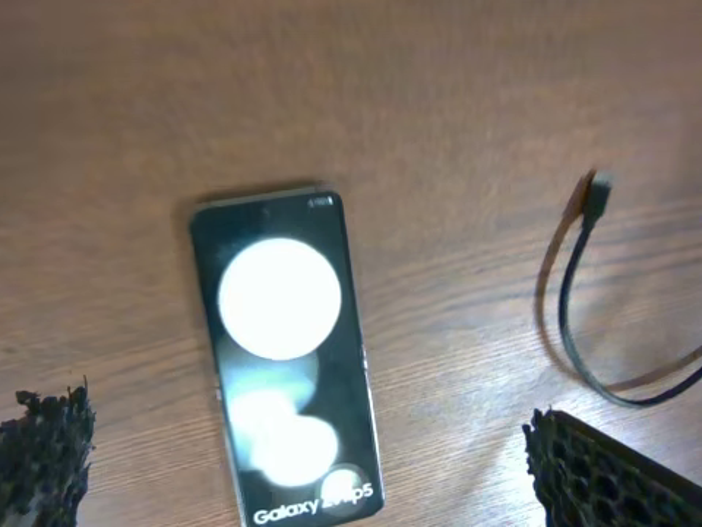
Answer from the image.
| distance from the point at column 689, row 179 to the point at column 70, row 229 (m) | 0.325 |
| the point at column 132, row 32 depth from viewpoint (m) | 0.203 |
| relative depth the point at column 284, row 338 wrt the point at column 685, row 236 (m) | -0.058 |
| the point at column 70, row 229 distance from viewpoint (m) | 0.202 |
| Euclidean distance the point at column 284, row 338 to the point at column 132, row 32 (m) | 0.153 |
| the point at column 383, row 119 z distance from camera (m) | 0.233 |
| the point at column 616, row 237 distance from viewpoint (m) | 0.270 |
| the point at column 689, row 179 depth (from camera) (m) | 0.278 |
